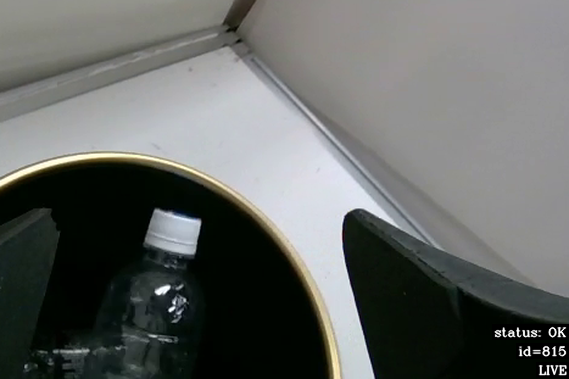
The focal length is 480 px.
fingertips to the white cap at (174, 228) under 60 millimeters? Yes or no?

No

